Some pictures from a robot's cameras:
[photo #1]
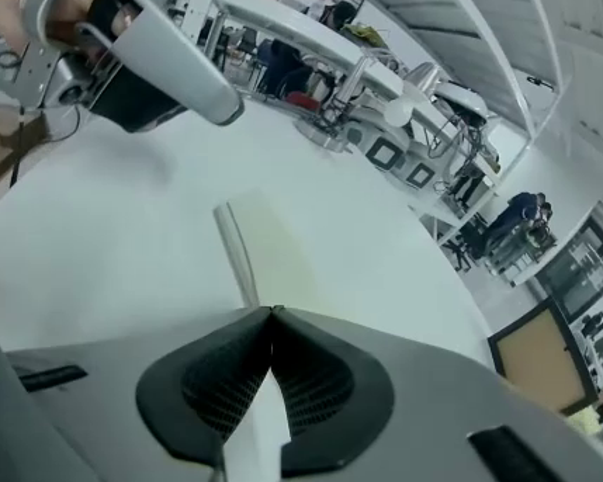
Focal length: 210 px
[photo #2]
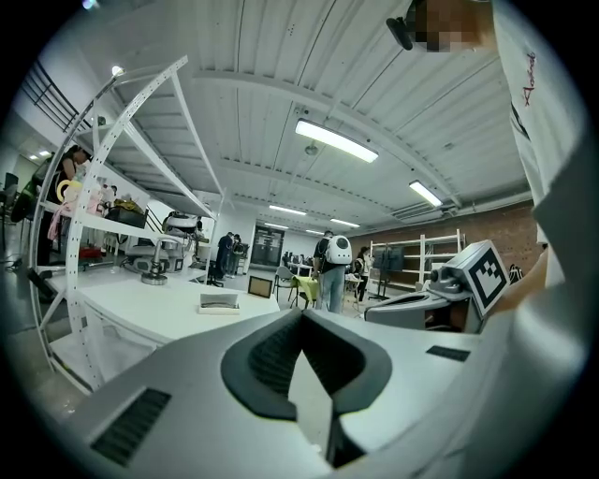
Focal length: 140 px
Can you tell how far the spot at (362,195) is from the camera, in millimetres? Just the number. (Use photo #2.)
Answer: 3527
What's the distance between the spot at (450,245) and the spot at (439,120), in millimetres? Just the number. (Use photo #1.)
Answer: 2415
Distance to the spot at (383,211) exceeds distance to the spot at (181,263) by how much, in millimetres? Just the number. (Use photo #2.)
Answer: 2444
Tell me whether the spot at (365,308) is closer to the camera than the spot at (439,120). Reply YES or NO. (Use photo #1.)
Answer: YES
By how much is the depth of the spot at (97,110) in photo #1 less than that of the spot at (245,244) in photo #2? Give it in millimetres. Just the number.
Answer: 4630
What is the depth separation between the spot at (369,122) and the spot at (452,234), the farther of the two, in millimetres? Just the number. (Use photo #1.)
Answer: 616
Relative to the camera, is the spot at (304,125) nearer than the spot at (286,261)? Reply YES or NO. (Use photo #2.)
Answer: YES
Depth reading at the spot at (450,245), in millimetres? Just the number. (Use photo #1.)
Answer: 2590
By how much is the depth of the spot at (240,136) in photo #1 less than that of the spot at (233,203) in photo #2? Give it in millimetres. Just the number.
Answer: 4389
